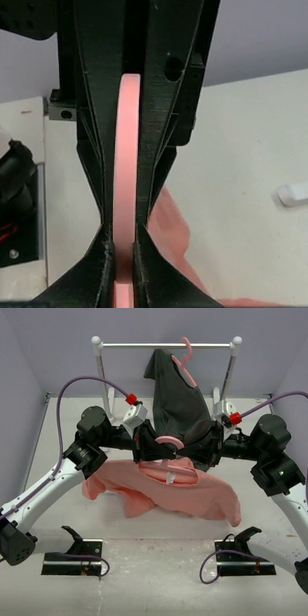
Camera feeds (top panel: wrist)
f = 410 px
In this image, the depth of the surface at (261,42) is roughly 87.4 centimeters.
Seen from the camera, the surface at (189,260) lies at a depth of 59.1 centimeters.
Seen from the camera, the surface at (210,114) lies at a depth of 80.1 centimeters.
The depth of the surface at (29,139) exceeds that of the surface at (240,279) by 21.0 centimeters.
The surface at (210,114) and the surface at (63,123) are 28.8 centimeters apart.
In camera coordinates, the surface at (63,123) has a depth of 81.1 centimeters.
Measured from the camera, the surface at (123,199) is 12.2 centimeters away.
